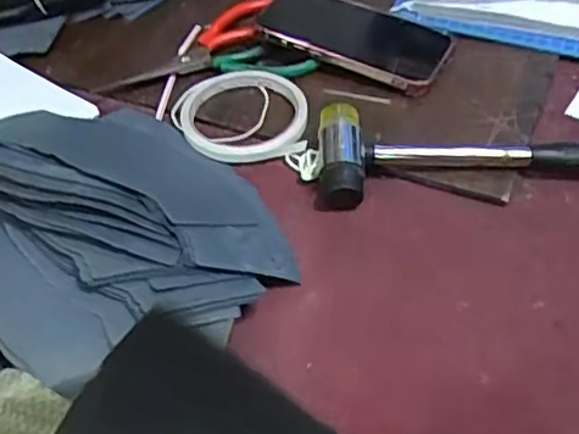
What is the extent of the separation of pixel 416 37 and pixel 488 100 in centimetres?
13.2

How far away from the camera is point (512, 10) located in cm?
55.3

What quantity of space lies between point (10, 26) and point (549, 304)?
1.552 ft

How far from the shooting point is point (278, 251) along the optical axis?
0.414m

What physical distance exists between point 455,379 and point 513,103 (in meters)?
0.227

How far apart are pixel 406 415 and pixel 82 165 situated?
232mm

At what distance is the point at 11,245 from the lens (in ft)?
1.290

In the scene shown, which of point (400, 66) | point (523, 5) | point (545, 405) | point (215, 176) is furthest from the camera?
point (400, 66)

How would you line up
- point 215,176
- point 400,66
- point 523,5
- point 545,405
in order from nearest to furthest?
point 545,405, point 215,176, point 523,5, point 400,66

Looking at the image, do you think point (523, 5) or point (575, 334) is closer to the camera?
point (575, 334)

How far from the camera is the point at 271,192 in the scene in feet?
1.512

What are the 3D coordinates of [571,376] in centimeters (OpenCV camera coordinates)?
(14.8, 8.4, 37.2)

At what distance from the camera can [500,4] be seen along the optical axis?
1.809ft

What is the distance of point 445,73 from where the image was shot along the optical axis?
511 millimetres

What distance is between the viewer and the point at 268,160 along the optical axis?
0.478 metres

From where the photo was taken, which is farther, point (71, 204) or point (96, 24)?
point (96, 24)

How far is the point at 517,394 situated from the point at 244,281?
0.512ft

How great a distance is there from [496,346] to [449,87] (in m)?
0.200

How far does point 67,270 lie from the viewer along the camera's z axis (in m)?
0.378

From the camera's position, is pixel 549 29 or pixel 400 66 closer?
pixel 549 29

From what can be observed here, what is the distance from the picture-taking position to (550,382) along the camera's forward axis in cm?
37.0

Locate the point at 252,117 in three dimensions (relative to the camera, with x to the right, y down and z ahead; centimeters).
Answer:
(-2.7, -7.2, 50.6)

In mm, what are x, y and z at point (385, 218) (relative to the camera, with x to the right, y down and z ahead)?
(61, 1, 447)
